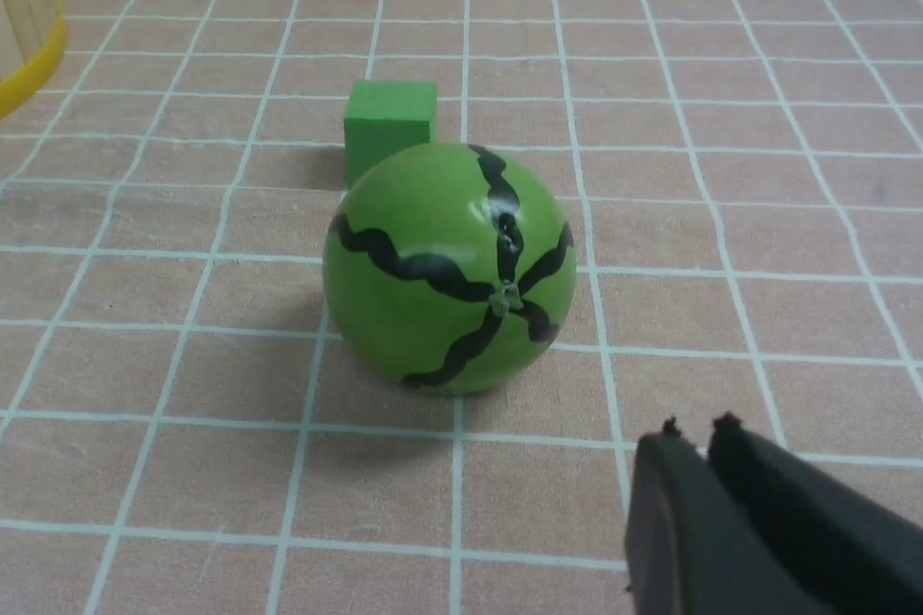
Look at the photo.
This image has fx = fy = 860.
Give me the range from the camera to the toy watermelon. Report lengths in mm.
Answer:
234 millimeters
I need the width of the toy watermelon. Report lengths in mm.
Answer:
74 millimeters
